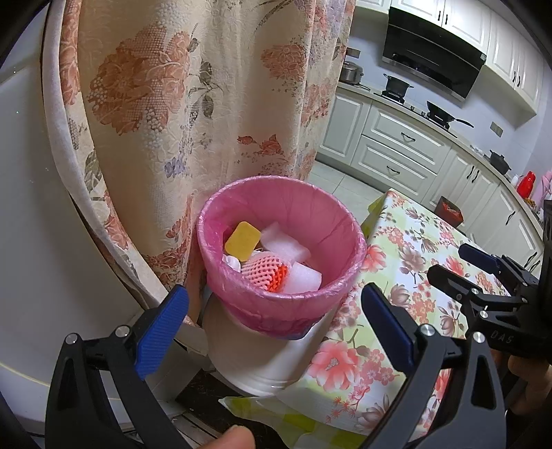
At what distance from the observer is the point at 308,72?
36.0cm

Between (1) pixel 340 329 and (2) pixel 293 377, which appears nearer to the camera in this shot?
(1) pixel 340 329

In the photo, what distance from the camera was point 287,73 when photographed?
0.872 ft

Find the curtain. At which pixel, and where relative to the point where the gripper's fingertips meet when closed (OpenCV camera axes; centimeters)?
[173,104], offset (-8.7, -14.0, 1.4)

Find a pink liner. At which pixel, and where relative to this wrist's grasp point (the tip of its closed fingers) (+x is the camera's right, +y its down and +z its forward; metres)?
[286, 207], offset (0.024, -0.074, 0.287)

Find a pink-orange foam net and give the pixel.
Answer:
[264, 273]

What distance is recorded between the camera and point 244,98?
0.891ft

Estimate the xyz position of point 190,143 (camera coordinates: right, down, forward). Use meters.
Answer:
(-0.101, -0.101, 0.228)

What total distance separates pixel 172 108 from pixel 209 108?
95 millimetres

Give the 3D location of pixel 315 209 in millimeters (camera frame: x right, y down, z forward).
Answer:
(76, -34, 389)

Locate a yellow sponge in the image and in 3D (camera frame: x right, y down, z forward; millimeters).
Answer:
(242,240), at (-59, 24, 393)

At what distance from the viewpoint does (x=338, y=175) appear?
179.7 cm

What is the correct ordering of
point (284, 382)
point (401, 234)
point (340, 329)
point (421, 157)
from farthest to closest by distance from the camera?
point (421, 157) → point (401, 234) → point (284, 382) → point (340, 329)

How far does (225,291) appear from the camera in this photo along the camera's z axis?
0.733 feet

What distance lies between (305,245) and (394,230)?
217mm

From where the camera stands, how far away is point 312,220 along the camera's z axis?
1.329ft

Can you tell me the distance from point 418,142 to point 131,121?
71.67 inches

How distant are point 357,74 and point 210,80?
6.071 feet

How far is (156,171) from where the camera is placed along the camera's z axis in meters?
0.162

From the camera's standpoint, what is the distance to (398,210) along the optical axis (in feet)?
1.664

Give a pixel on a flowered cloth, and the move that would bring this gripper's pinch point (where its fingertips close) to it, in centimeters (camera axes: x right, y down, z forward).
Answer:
(397, 249), offset (26.3, 1.2, 27.1)
